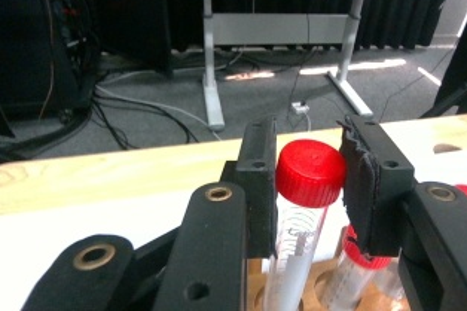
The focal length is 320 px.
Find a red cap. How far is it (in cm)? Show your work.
Pixel: (311, 164)
Opposite edges: (302, 206), (318, 142)
Size in the image = sqrt((318 - 302)**2 + (206 - 142)**2) = 66 px
True size ~ 1.9 cm
Distance from the camera = focal length * true size / size in the image = 320 * 1.9 / 66 = 9.2 cm
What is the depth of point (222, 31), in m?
1.560
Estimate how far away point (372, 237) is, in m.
0.079
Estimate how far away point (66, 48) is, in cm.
119.2
